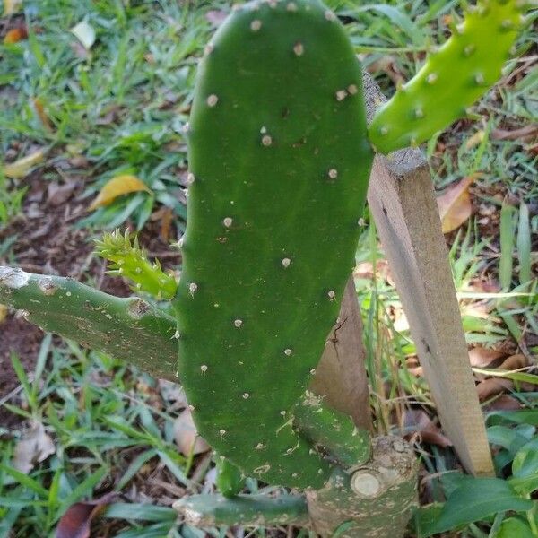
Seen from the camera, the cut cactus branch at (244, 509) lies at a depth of 37.8 in.
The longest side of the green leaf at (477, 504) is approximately 3.5 in.
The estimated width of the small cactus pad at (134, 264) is 0.9 in.
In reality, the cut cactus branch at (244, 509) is 1.1 in wide.
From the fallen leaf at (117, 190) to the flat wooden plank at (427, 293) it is 27.1 in.
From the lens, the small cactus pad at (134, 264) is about 28.6 in away.
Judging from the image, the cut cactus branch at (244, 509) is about 4.8 in long.
